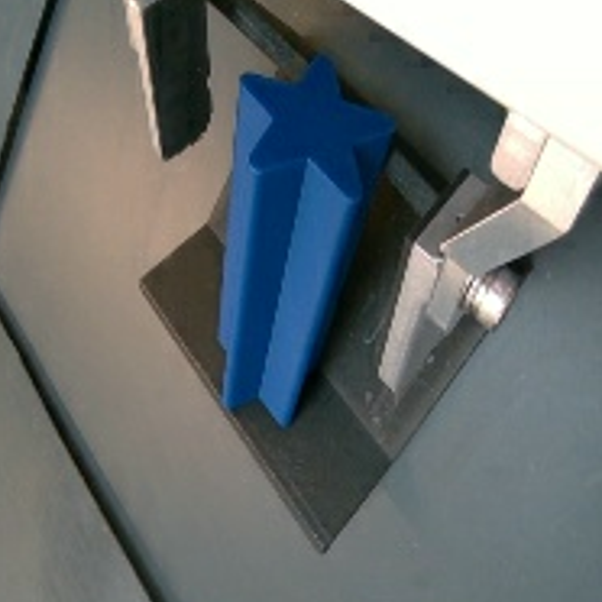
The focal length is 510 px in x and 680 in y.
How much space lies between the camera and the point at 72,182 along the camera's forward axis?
29.5 centimetres

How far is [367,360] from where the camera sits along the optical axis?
0.210 metres

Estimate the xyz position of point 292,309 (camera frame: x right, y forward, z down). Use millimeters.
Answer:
(-3, 162, 2)

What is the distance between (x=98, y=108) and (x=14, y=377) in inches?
5.67

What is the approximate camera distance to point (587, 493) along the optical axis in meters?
0.184

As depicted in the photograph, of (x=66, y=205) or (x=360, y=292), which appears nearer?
(x=360, y=292)

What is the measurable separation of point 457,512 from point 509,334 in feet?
0.187

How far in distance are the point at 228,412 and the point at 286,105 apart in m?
0.107

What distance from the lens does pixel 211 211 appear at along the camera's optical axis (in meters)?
0.241

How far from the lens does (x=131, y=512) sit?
0.289 meters

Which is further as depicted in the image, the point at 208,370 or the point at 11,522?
the point at 11,522

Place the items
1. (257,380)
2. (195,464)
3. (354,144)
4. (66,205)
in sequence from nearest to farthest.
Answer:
(354,144) < (257,380) < (195,464) < (66,205)

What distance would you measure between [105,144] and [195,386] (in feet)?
0.386

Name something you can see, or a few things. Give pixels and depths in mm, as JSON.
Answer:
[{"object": "dark fixture", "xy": [305, 470], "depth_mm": 201}]

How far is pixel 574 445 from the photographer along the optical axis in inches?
7.27

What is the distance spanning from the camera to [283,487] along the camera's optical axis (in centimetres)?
19.7

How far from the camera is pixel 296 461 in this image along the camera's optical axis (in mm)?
202

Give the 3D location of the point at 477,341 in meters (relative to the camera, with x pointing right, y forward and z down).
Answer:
(0.064, 0.191, 0.011)
